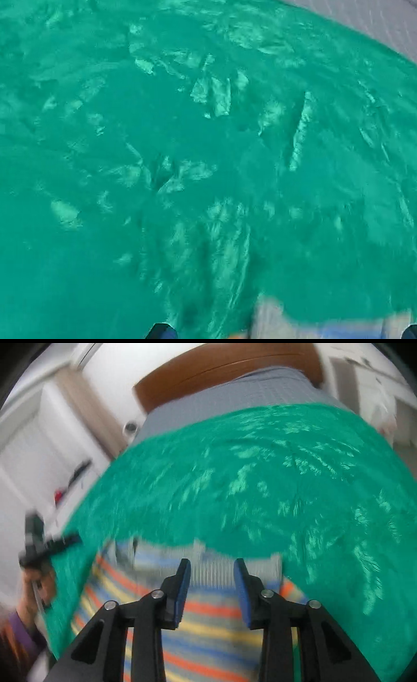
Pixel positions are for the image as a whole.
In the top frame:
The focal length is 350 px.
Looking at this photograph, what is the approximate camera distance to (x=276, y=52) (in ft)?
1.48

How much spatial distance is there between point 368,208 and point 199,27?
316 mm

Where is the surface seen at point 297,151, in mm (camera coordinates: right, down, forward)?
(79, -18, 305)

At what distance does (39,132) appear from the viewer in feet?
0.79

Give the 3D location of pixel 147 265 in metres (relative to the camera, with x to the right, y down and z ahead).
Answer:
(-0.036, 0.053, 0.192)

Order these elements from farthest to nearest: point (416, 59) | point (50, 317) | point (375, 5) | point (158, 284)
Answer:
point (375, 5) → point (416, 59) → point (158, 284) → point (50, 317)

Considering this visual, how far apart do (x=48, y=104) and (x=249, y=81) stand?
208mm

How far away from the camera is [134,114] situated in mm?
279

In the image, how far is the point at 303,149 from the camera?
30.9 centimetres

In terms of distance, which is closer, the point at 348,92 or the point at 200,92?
the point at 200,92

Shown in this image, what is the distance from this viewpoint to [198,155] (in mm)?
265

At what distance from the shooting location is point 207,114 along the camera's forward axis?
0.30 metres

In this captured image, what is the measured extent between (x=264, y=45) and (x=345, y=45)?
217mm

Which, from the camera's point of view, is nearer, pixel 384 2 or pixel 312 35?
pixel 312 35

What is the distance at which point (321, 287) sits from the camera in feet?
0.68

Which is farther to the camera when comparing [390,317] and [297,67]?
[297,67]

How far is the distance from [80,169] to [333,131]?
253mm

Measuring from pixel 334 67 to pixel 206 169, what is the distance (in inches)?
13.04

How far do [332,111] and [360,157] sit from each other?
7.4 centimetres

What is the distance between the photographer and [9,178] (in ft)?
0.68

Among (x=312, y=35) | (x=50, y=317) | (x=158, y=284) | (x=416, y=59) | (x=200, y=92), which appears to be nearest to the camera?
(x=50, y=317)

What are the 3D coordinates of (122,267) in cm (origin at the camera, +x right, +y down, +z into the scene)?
(-5.0, 5.2, 18.7)

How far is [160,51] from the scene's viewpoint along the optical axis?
363 millimetres
